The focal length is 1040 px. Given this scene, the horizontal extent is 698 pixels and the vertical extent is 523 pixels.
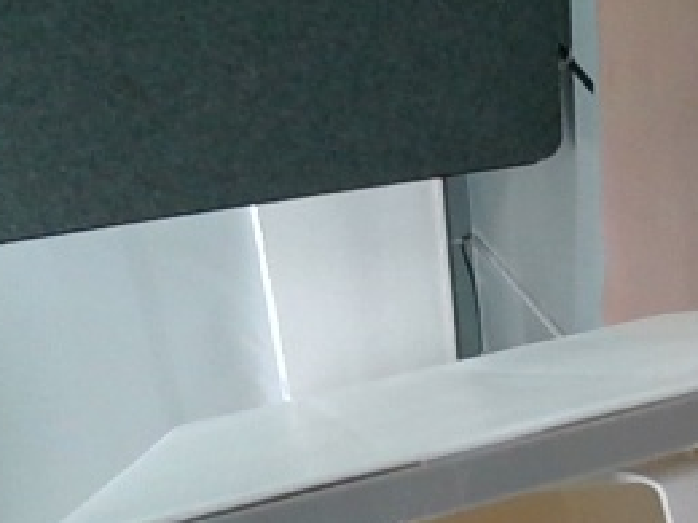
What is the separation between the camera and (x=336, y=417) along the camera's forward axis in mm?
332

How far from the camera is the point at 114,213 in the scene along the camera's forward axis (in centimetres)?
276.5

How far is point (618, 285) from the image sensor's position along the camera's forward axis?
0.672 meters

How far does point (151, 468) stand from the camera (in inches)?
12.65

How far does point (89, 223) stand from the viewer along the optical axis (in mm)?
2762

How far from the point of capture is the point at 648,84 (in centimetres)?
58.3

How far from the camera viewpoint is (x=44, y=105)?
8.607ft
